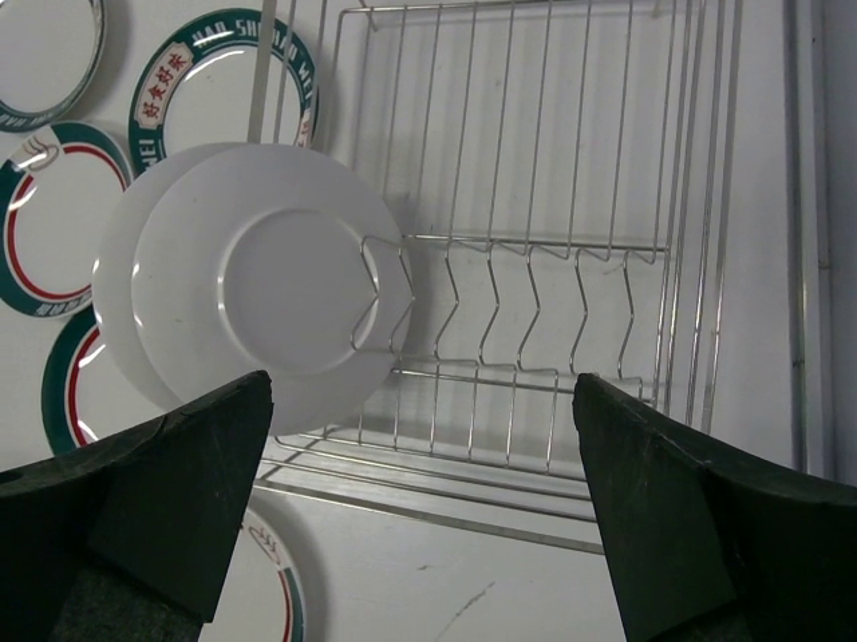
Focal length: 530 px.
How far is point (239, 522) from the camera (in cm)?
12.6
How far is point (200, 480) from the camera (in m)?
0.107
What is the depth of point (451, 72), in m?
0.436
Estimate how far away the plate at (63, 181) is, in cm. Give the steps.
True span ≈ 19.3 cm
Edge pixels: (65, 123), (65, 314)
Span in the image = 314 − 123 = 191 px
Depth = focal length × true span / span in the image = 530 × 19.3 / 191 = 53.6 cm
